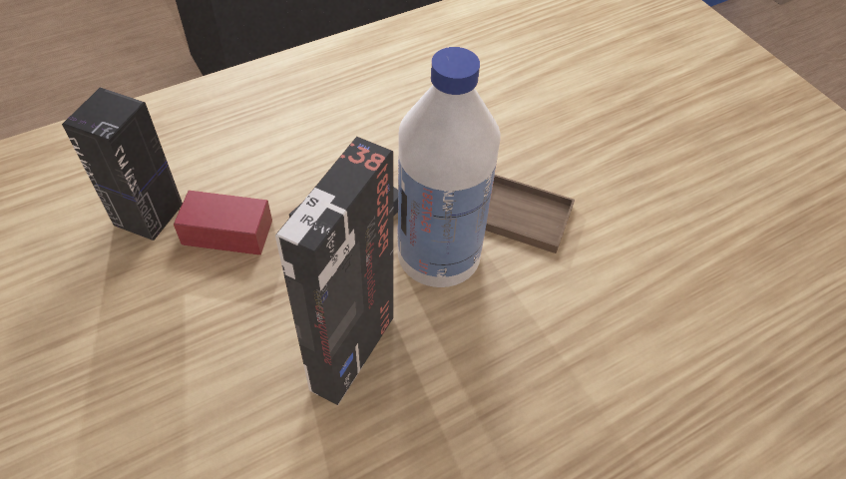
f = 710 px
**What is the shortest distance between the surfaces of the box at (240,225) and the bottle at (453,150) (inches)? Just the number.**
4

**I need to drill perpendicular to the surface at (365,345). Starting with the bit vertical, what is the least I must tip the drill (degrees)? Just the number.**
90

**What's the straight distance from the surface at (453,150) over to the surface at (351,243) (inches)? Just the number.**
4

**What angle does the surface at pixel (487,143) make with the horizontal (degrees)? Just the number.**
61

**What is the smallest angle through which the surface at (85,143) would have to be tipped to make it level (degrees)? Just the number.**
90

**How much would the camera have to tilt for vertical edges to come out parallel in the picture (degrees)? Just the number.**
53

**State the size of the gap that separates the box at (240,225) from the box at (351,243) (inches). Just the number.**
4

